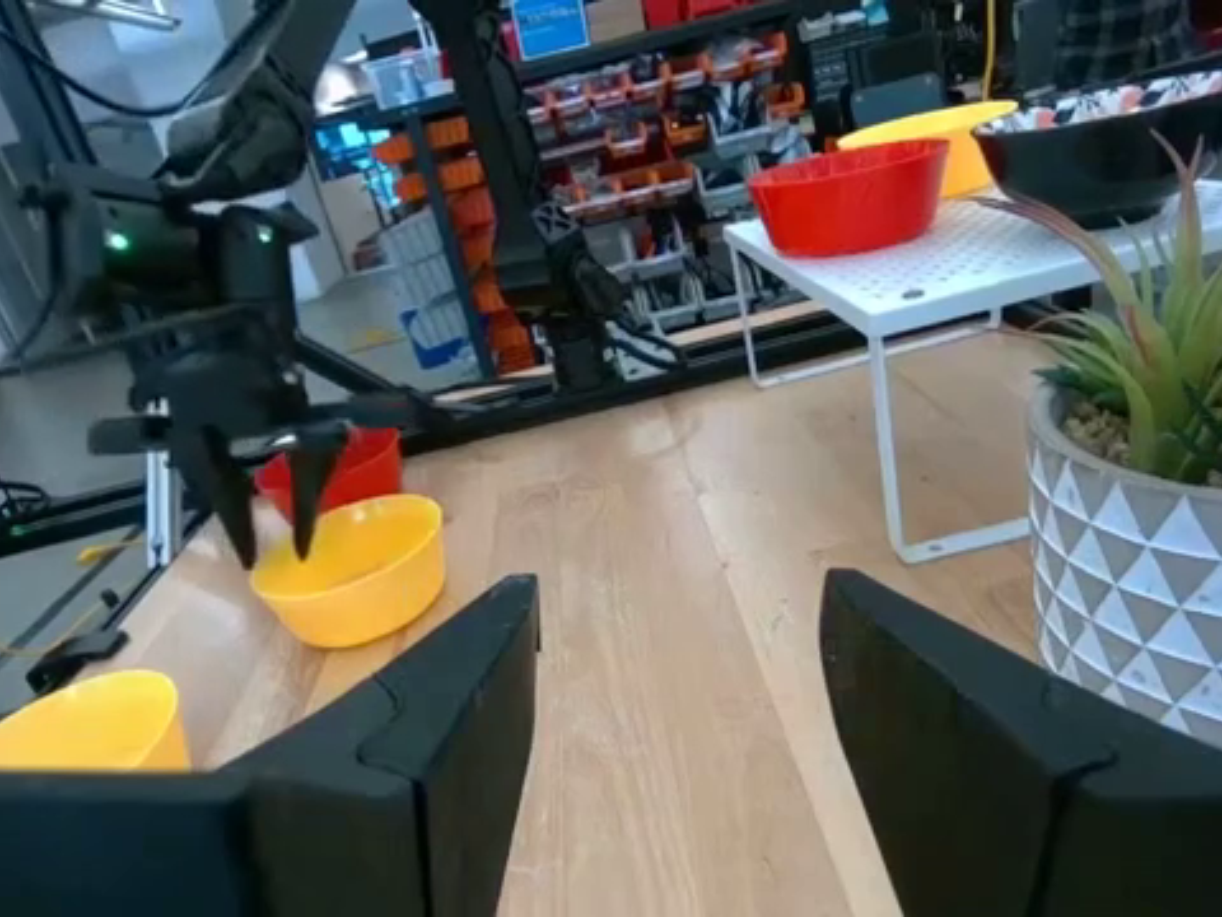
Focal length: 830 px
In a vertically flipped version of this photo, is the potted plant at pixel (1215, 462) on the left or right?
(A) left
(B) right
B
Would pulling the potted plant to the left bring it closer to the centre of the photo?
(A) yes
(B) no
A
